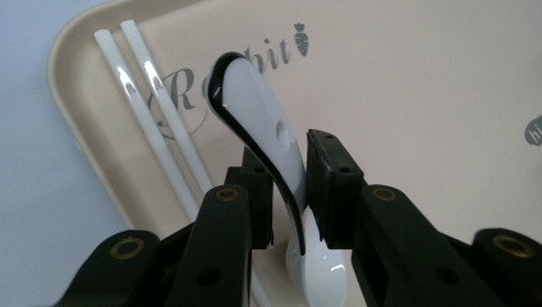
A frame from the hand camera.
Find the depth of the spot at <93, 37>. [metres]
0.128 metres.
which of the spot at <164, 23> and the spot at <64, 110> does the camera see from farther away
The spot at <164, 23>.
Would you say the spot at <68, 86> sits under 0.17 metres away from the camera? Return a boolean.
True
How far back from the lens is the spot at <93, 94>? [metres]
0.129 metres.
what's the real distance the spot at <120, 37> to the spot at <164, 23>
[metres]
0.022 metres.
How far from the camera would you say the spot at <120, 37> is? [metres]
0.134 metres.
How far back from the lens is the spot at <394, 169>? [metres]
0.172 metres.
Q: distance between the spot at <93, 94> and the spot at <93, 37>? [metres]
0.026 metres.
